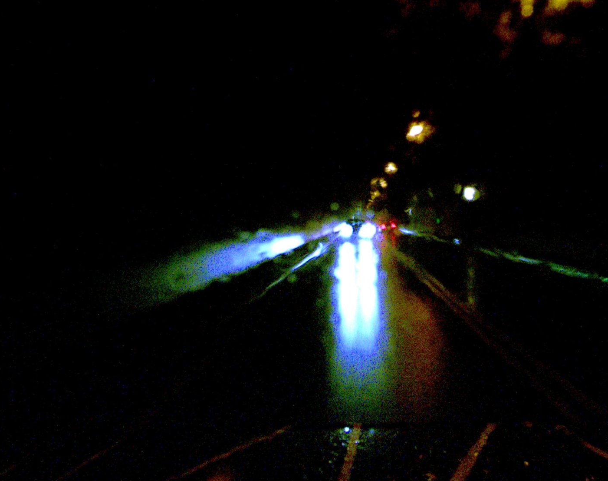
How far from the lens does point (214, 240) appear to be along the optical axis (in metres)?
9.75

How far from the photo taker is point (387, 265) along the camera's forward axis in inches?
544

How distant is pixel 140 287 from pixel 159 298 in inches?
20.5

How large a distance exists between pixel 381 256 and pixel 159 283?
11216mm

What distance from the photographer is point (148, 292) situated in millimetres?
6725

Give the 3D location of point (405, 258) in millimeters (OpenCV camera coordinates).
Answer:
(4186, 743, 15940)

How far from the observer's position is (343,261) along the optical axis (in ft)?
51.5

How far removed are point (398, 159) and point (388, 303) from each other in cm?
1607

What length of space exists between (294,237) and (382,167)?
8662 millimetres

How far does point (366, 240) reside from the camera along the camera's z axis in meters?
28.0

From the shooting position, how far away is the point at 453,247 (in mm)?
20621

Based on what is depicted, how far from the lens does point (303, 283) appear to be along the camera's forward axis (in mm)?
10680

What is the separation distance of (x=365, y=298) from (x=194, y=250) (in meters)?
3.69

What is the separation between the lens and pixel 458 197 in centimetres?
2631

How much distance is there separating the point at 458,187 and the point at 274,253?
1595 cm

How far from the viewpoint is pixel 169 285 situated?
7359mm

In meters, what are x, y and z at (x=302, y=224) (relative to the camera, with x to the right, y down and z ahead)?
(-0.07, -0.93, 24.14)

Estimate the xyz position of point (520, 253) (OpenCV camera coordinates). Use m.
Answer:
(8.29, 0.55, 14.31)
